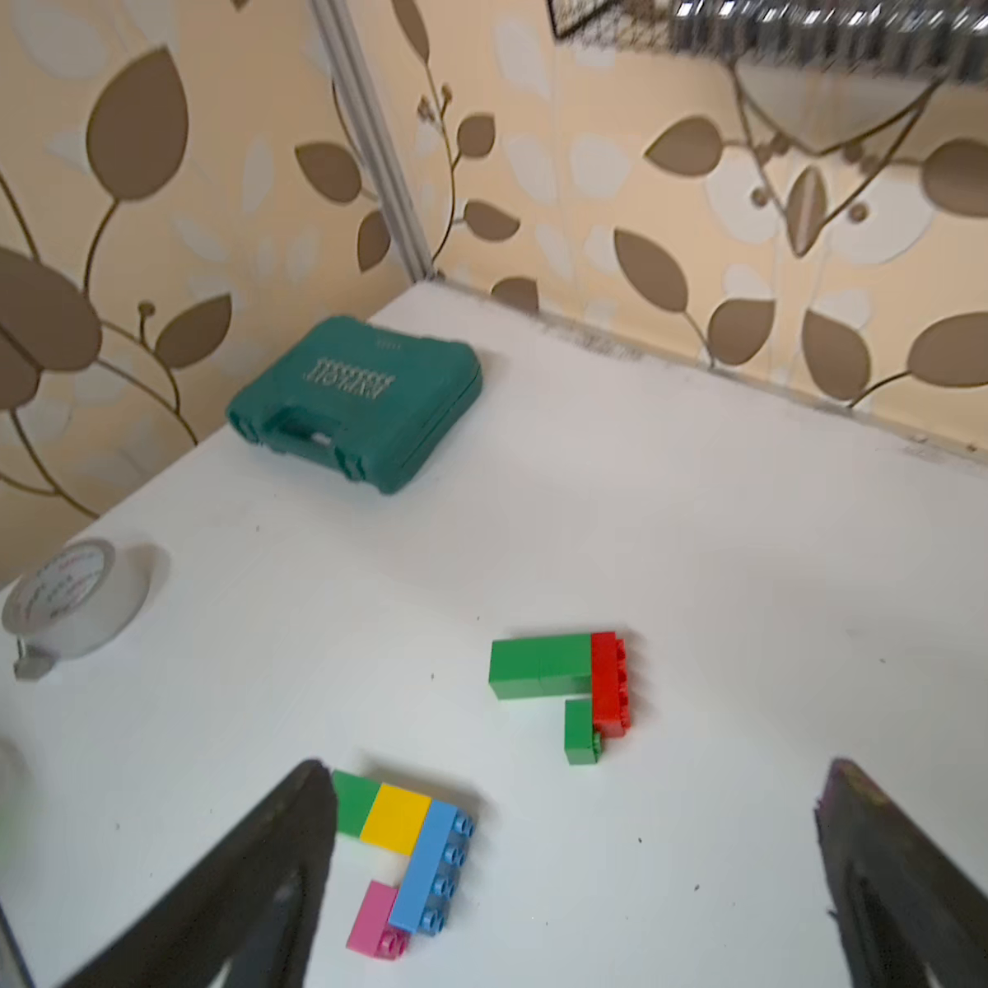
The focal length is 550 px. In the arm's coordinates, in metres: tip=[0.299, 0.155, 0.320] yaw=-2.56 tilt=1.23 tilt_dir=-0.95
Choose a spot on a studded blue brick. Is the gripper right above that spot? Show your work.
Studded blue brick: pixel (427, 887)
Where the gripper would land: (638, 982)
Gap right in the picture ≈ -0.125 m
Gap up in the picture ≈ 0.040 m
Picture right, in the arm's axes = (cos(yaw), sin(yaw)) = (cos(-2.56), sin(-2.56)) = (-0.836, -0.549)
Picture up, in the arm's axes = (-sin(yaw), cos(yaw)) = (0.549, -0.836)
Move = gap right × picture right + gap up × picture up = -0.125 × (-0.836, -0.549) + 0.040 × (0.549, -0.836) = (0.126, 0.035) m
Target = tip + move = (0.299, 0.155) + (0.126, 0.035) = (0.425, 0.190) m
Distance to move = √(0.126² + 0.035²) = 0.131 m
Lined up (within 0.02 m)? 0.131 ≥ 0.02, so no
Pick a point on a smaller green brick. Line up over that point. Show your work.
Smaller green brick: pixel (581, 738)
Where the gripper would land: (638, 982)
Gap right in the picture ≈ -0.029 m
Gap up in the picture ≈ 0.120 m
Picture right, in the arm's axes = (cos(yaw), sin(yaw)) = (cos(-2.56), sin(-2.56)) = (-0.836, -0.549)
Picture up, in the arm's axes = (-sin(yaw), cos(yaw)) = (0.549, -0.836)
Move = gap right × picture right + gap up × picture up = -0.029 × (-0.836, -0.549) + 0.120 × (0.549, -0.836) = (0.090, -0.084) m
Target = tip + move = (0.299, 0.155) + (0.090, -0.084) = (0.389, 0.071) m
Distance to move = √(0.090² + (-0.084)²) = 0.123 m
Lined up before the move (within 0.02 m)? 0.123 ≥ 0.02, so no
